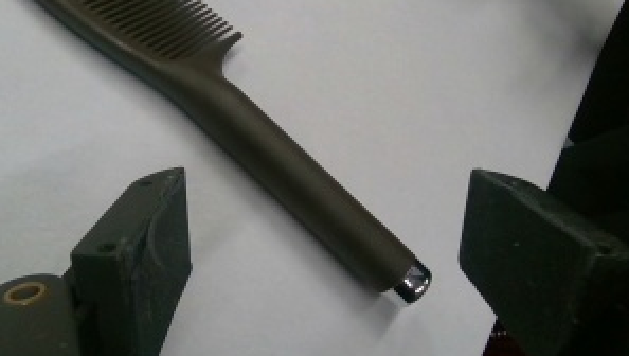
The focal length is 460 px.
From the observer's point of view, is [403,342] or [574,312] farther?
[403,342]

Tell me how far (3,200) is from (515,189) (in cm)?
12.9

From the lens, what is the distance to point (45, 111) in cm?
13.7

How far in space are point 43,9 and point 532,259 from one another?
0.535 feet

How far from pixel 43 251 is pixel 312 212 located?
0.085 meters

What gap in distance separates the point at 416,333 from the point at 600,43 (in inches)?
13.47

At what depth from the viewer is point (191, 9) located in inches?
7.14

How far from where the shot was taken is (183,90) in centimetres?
15.8

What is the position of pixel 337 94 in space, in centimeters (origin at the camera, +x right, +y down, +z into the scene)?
(1.0, -3.8, 21.0)

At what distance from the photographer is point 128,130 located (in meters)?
0.150

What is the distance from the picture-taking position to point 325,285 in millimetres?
166

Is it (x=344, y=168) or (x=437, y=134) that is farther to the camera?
(x=437, y=134)

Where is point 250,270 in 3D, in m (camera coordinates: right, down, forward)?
(-0.022, 0.031, 0.153)

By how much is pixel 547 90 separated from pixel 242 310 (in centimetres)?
26.9

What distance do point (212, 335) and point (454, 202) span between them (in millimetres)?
135

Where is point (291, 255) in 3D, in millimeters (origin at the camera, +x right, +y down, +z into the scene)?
(-9, 28, 164)

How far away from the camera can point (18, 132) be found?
130 mm

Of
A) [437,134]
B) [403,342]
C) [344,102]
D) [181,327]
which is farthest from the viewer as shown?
[437,134]

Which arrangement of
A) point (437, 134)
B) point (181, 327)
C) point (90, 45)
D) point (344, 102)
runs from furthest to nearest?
point (437, 134) > point (344, 102) > point (90, 45) > point (181, 327)

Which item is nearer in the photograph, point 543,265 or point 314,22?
point 543,265

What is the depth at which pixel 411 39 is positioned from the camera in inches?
10.24

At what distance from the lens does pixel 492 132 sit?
0.869 ft

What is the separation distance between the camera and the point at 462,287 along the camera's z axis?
0.203m
